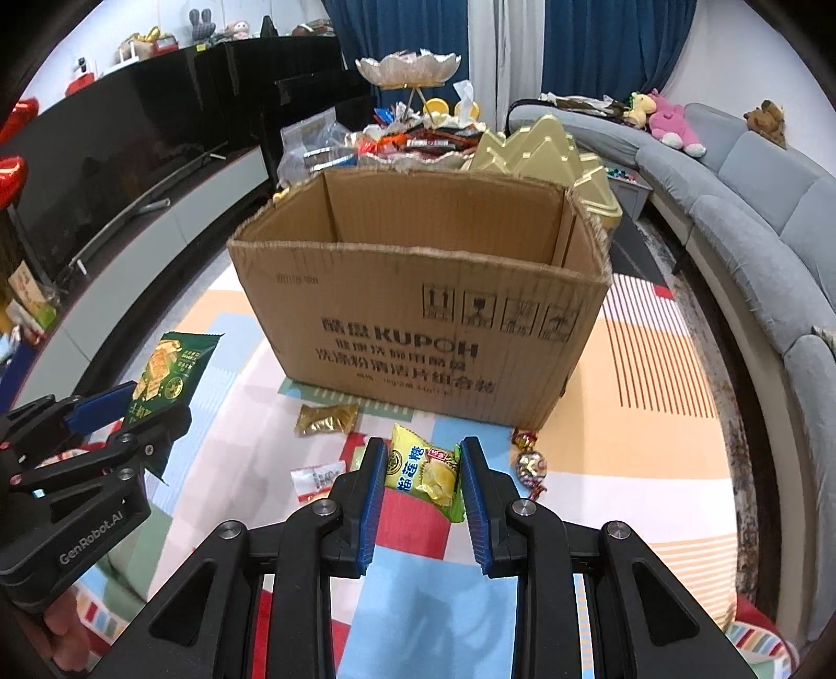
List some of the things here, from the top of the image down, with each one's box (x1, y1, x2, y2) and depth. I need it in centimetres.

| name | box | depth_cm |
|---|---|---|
| white scalloped bowl | [357, 151, 470, 171] | 38.5 |
| cardboard box | [228, 170, 611, 429] | 15.4 |
| gold wrapped candy | [294, 404, 359, 436] | 25.2 |
| red silver wrapped candy | [515, 449, 547, 489] | 21.1 |

